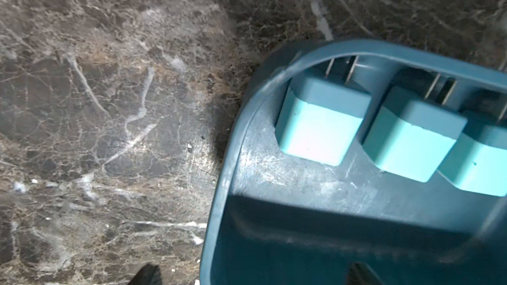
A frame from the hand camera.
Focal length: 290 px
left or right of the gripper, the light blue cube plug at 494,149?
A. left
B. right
B.
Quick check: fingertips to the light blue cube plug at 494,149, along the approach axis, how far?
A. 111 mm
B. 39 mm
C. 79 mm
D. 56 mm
C.
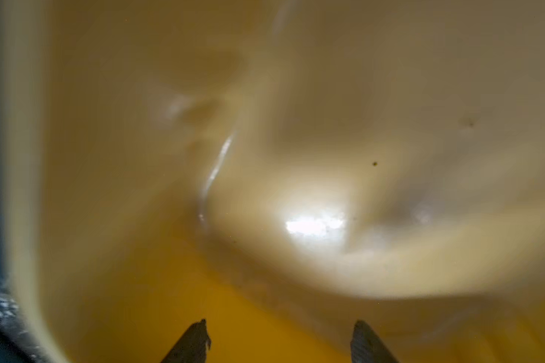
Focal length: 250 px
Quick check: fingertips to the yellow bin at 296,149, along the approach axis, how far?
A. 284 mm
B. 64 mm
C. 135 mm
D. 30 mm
D.
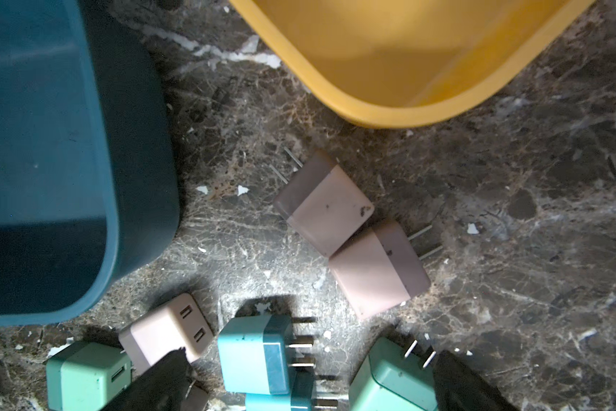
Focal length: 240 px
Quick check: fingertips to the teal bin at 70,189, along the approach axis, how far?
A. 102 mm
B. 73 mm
A.
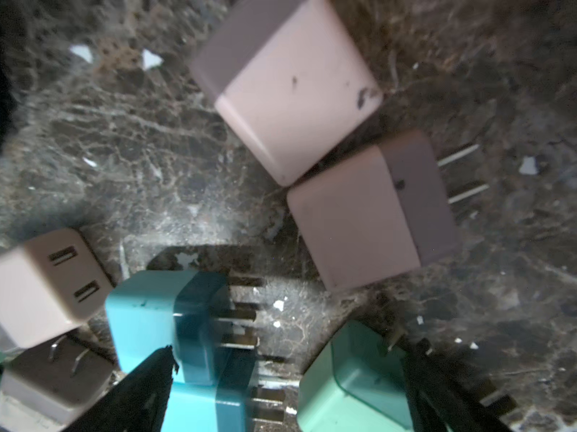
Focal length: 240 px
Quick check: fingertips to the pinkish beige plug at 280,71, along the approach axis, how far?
14 mm.
